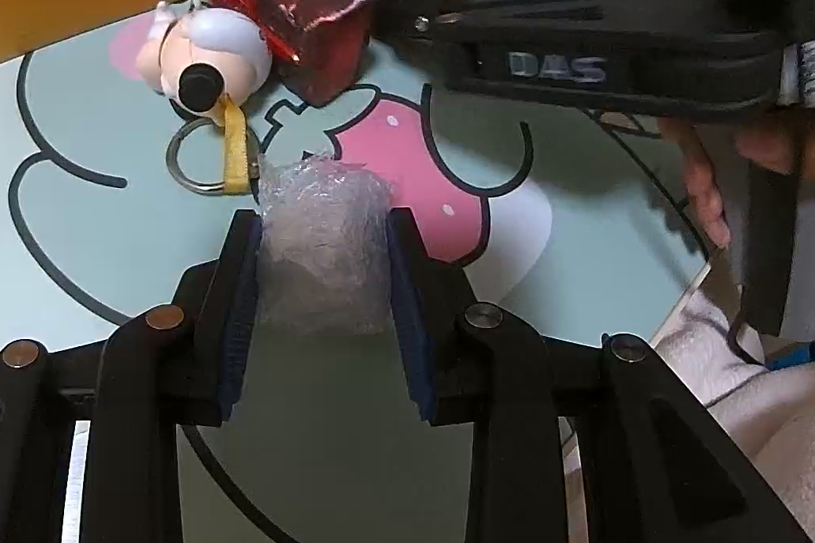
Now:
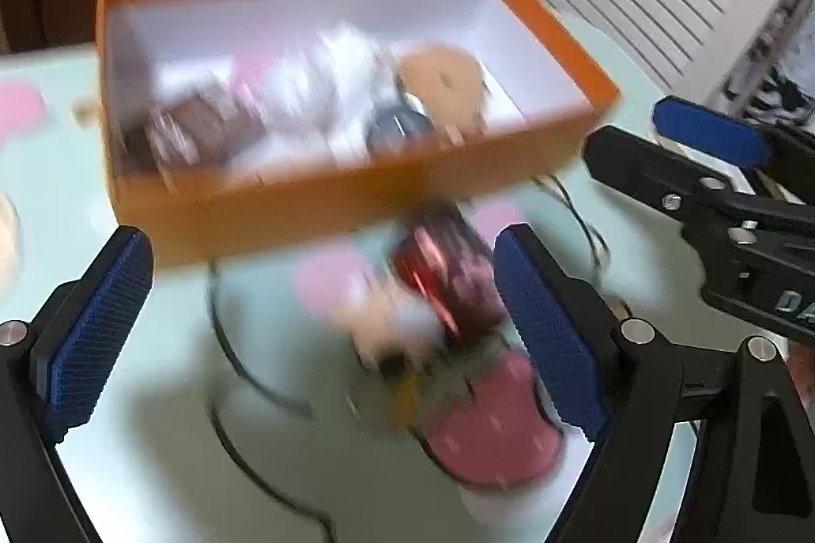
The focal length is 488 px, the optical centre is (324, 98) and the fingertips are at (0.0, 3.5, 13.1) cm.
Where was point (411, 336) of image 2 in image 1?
[216, 47]
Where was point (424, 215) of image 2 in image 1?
out of view
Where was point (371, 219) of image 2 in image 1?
out of view
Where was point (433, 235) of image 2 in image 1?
out of view
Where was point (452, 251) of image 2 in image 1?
out of view
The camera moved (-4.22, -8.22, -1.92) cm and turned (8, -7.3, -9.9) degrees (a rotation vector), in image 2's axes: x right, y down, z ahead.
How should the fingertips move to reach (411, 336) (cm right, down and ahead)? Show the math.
In image 1: (216, 47)
Lens distortion: too large to triangulate
Depth by eye ≈ 15.4 cm
Right of the camera ≈ 3.0 cm
Down from the camera ≈ 8.3 cm
Offset = (right, down, depth) - fingertips = (3.0, 8.3, 15.4) - (0.0, 3.5, 13.1) = (3.0, 4.8, 2.3) cm
Is that point where the fingertips would close? no
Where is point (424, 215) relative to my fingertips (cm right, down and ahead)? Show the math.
In image 1: out of view, so can't triangulate
Depth by eye ≈ 19.1 cm
Right of the camera = (x - centre x) · depth / focal length = (424 - 324) · 19.1 / 488 = 3.9 cm
Down from the camera = (y - centre y) · depth / focal length = (215 - 98) · 19.1 / 488 = 4.6 cm
Offset = (right, down, depth) - fingertips = (3.9, 4.6, 19.1) - (0.0, 3.5, 13.1) = (3.9, 1.1, 6.0) cm
Is that point where the fingertips would close? no
